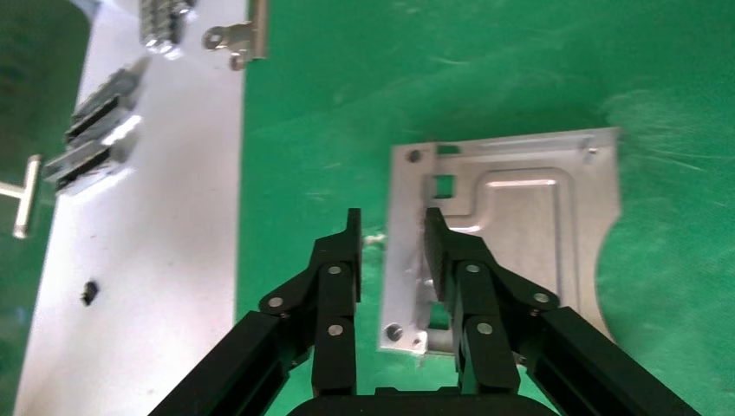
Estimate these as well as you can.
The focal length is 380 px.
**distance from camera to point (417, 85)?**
24.3 cm

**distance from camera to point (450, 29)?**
24.5 cm

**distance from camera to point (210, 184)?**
44.9 cm

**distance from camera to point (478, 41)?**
23.4 cm

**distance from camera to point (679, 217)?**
17.3 cm

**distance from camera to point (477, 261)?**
12.5 cm

